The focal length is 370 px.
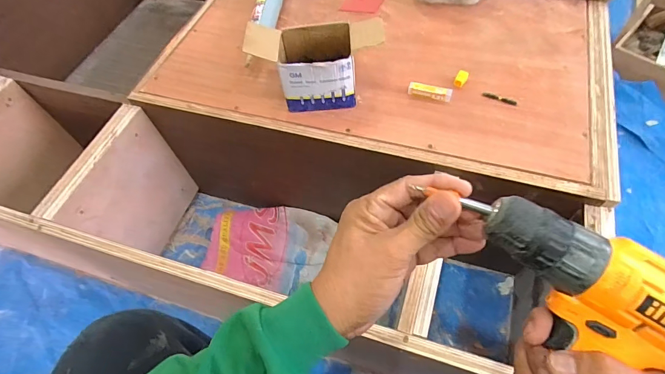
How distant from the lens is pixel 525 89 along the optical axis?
0.67m

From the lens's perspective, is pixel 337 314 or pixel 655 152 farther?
pixel 655 152

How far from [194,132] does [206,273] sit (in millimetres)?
334

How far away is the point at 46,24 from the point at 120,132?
0.81 meters

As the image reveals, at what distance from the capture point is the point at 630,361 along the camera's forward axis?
25.0cm

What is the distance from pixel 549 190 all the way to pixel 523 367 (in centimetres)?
36.2

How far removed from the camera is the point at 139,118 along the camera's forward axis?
740mm

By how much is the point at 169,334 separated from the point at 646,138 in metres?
1.19

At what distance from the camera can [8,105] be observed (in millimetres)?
804

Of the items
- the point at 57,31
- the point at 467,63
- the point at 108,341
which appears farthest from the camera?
the point at 57,31

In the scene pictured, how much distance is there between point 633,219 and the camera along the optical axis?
35.41 inches

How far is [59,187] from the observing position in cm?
63.7

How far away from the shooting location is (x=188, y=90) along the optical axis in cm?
73.6

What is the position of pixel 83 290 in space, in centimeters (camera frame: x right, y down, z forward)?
(-57.7, 24.2, 87.5)

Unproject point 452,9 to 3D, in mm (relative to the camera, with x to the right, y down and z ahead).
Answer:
(253, -375, 792)

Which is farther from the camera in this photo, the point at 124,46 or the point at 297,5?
the point at 124,46

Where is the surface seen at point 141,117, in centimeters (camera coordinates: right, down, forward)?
(-37.3, -13.5, 74.3)

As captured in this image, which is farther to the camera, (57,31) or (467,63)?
(57,31)

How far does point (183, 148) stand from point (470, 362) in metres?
0.70

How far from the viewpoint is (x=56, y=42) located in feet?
4.11

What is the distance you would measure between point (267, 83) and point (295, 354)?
565 millimetres

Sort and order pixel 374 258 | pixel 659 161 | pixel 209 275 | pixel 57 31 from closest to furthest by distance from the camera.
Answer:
1. pixel 374 258
2. pixel 209 275
3. pixel 659 161
4. pixel 57 31

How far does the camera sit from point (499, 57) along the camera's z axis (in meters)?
0.72
